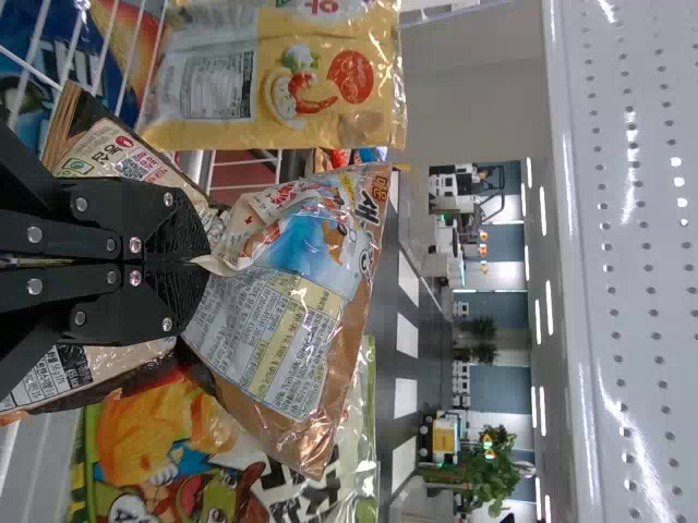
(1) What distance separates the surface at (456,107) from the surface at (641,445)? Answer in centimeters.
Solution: 192.6 cm.
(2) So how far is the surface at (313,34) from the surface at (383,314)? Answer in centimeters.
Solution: 460.2 cm.
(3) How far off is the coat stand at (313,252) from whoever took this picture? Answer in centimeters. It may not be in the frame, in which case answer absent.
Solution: absent
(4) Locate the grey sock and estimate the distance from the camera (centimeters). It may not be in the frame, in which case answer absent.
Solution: absent
